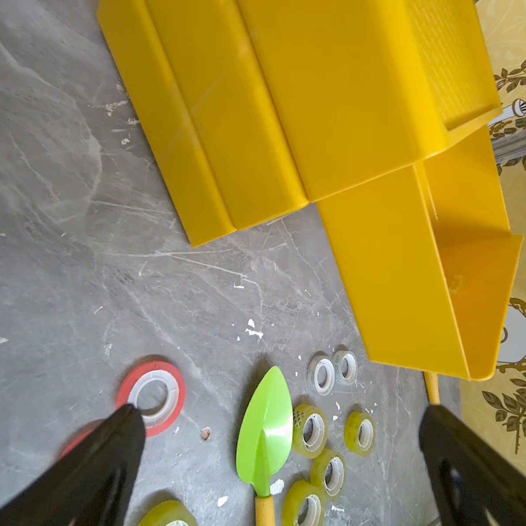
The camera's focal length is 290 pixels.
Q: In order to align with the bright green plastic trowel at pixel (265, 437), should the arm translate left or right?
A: left
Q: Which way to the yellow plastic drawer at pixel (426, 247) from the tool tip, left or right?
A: right
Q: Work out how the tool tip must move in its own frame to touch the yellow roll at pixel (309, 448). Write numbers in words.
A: right by four centimetres, then down by twenty-four centimetres, then forward by fourteen centimetres
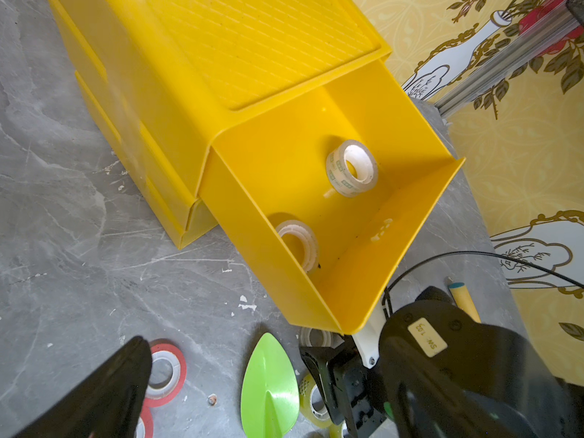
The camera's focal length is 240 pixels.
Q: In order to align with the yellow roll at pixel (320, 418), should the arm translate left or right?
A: right
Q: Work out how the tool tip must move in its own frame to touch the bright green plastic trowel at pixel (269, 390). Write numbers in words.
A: right by one centimetre, then down by twenty-one centimetres, then forward by ten centimetres
